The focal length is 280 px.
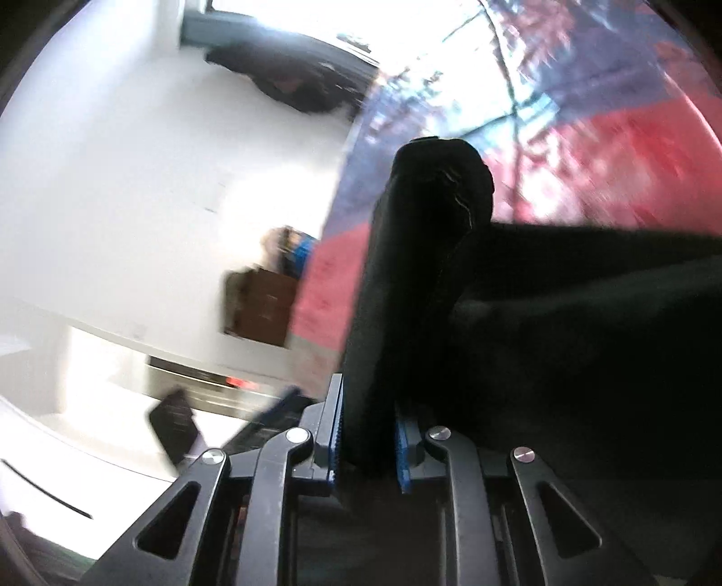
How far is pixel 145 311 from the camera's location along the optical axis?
1555 millimetres

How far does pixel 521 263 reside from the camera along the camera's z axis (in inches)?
6.01

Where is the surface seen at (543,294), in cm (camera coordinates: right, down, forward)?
(10.3, -1.0, 13.8)

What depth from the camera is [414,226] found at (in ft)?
0.317

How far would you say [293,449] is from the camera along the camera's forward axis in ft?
0.244

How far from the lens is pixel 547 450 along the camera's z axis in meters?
0.107

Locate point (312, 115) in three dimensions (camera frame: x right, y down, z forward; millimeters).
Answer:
(-455, -1720, 2006)

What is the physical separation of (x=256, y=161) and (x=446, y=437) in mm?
2306

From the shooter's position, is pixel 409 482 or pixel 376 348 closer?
pixel 409 482

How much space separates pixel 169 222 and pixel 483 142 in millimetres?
2085

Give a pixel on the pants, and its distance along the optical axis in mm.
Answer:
(405,279), 100 mm

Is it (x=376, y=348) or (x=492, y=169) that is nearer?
(x=376, y=348)

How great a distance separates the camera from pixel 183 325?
1.704 meters

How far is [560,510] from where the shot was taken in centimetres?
4.4

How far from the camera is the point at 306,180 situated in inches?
80.53

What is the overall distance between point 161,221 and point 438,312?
2.175 m

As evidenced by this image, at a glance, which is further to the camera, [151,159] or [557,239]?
[151,159]

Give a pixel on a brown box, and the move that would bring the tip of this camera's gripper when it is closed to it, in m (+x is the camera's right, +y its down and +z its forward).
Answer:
(262, 307), offset (-0.612, -0.058, 1.490)

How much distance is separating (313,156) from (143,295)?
5.643ft
